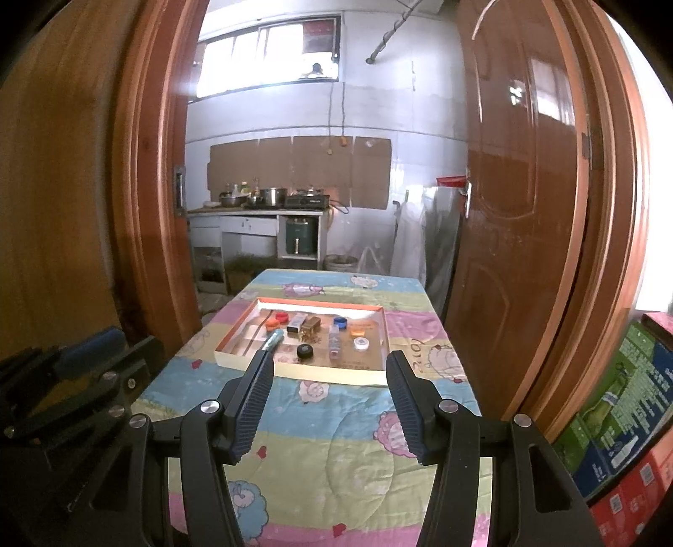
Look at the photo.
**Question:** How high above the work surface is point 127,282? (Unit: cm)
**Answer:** roughly 15.4 cm

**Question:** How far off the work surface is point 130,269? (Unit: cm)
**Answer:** roughly 17.7 cm

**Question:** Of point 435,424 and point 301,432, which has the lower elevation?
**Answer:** point 301,432

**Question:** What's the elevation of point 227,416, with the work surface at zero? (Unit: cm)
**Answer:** roughly 22.7 cm

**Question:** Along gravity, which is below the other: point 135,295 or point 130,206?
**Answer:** point 135,295

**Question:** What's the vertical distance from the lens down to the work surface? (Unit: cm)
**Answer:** roughly 29.6 cm

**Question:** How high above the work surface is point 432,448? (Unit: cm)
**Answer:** roughly 22.6 cm

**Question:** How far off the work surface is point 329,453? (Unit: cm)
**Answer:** roughly 0.0 cm

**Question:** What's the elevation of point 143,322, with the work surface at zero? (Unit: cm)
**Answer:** roughly 7.9 cm

